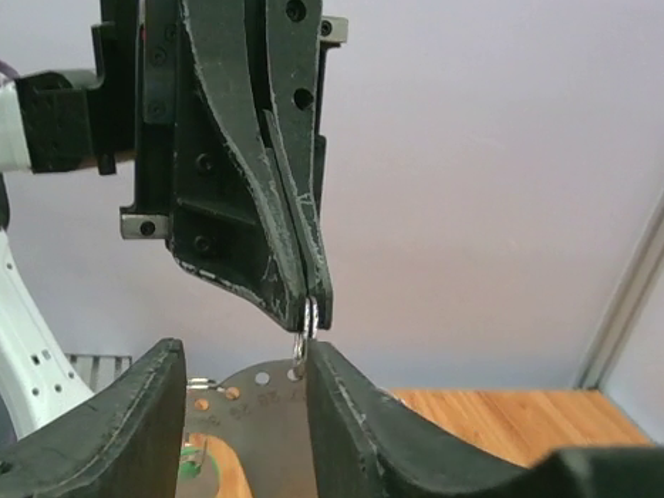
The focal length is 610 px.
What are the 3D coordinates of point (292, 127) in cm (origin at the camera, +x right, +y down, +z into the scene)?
(-1.4, -3.9, 20.0)

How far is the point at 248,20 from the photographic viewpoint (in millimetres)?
211

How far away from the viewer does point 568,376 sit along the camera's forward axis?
1023mm

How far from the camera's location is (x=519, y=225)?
0.877 metres

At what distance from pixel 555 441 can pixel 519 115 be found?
16.93 inches

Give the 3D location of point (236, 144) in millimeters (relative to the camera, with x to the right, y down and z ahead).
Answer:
(-30, -32, 189)

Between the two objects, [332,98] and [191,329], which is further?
[191,329]

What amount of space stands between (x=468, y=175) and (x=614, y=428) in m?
0.422

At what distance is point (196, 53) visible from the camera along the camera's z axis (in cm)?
19.8

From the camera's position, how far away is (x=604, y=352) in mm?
999

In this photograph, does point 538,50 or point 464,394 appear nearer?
point 538,50

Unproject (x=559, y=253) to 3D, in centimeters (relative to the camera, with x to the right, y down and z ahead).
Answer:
(31.8, 0.9, 91.5)

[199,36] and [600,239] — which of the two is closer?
[199,36]

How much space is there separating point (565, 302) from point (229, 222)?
844 mm

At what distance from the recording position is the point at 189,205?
214mm

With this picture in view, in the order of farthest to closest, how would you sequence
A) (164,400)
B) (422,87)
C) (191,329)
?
(191,329) → (422,87) → (164,400)

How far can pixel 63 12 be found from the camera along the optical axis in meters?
0.617

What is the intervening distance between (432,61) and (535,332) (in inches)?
17.73

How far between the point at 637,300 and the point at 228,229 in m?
0.898

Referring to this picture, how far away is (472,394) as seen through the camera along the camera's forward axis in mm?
908

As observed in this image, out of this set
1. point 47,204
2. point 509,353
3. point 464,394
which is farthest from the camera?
point 509,353

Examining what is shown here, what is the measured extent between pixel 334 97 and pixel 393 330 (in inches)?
13.67

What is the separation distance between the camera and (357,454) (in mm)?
84
